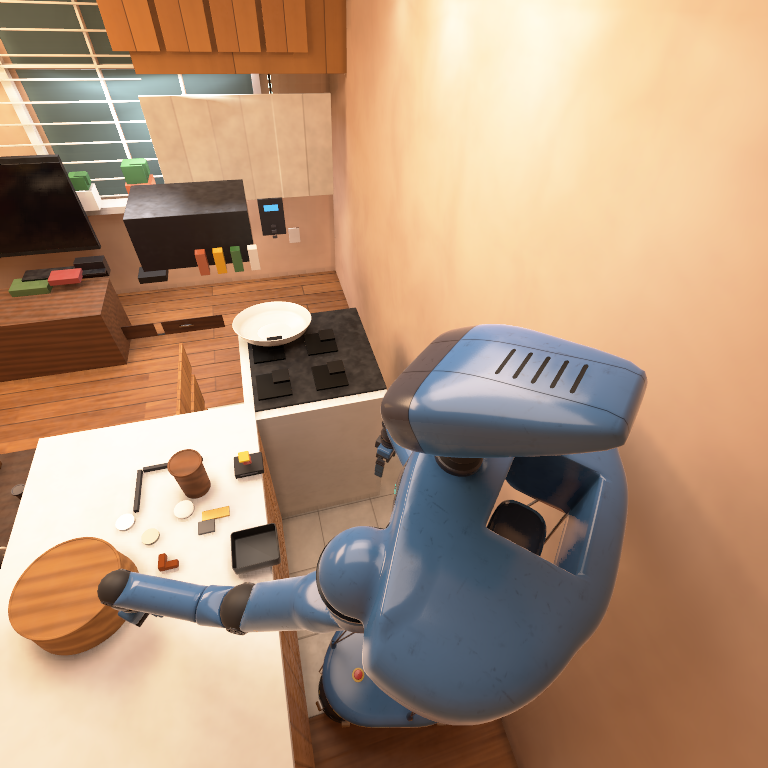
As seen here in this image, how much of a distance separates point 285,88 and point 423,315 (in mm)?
2138

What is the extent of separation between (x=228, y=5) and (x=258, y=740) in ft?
9.823

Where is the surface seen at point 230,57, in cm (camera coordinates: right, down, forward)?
(-81.8, -174.1, 230.8)

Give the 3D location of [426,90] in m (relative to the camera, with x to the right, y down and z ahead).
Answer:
(0.149, -1.028, 1.516)

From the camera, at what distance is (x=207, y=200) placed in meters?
2.330

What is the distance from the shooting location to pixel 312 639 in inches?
78.47

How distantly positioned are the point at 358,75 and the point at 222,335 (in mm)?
1997

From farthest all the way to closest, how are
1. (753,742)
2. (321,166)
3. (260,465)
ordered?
(321,166)
(260,465)
(753,742)

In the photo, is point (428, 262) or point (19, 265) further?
point (19, 265)

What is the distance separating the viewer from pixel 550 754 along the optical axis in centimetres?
144.4

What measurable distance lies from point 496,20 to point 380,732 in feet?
8.065

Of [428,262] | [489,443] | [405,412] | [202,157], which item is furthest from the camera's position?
[202,157]

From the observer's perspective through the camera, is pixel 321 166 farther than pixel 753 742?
Yes

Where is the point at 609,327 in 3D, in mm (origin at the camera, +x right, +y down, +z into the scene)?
(456, -114, 876)

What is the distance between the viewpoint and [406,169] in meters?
1.832

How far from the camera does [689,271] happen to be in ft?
2.269

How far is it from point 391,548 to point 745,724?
70.1cm

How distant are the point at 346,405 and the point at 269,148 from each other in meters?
1.856

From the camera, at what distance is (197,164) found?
264.1 centimetres

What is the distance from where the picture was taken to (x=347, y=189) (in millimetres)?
2993

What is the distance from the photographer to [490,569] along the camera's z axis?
0.591m

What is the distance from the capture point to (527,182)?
1.054m

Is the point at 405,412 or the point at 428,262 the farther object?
the point at 428,262
